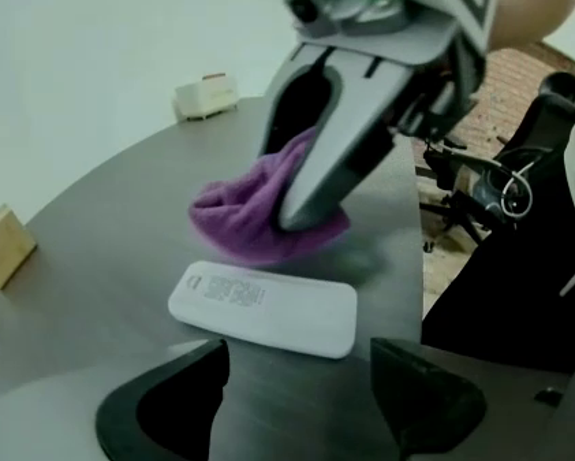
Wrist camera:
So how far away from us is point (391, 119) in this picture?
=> 3.8 in
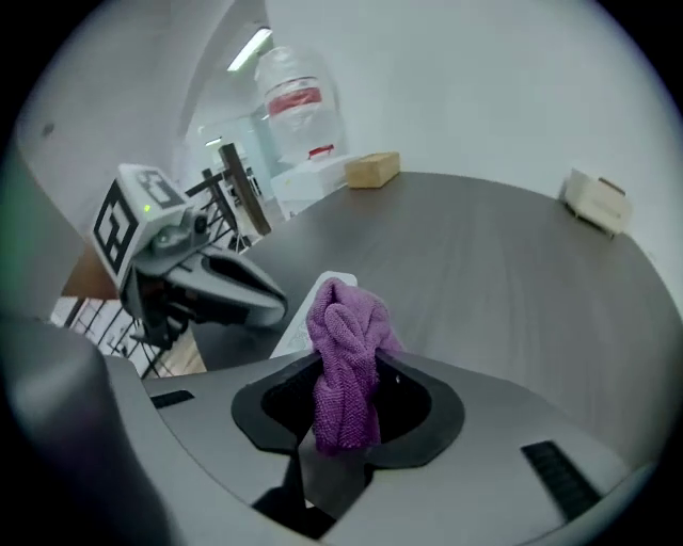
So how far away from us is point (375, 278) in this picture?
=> 7.6 in
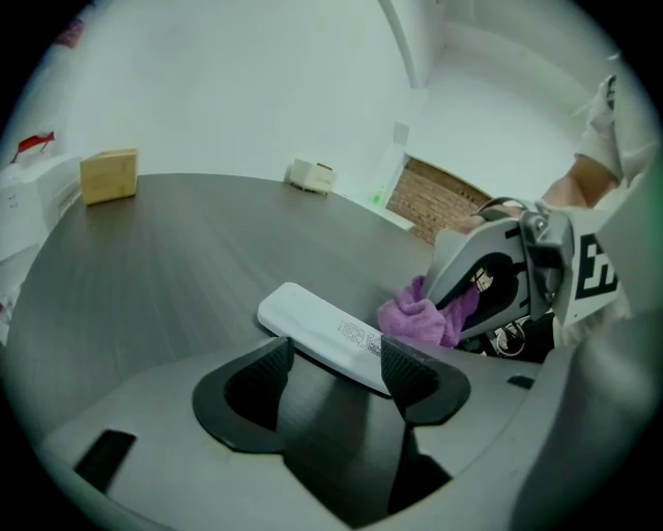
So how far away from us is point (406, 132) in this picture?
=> 49.0 in
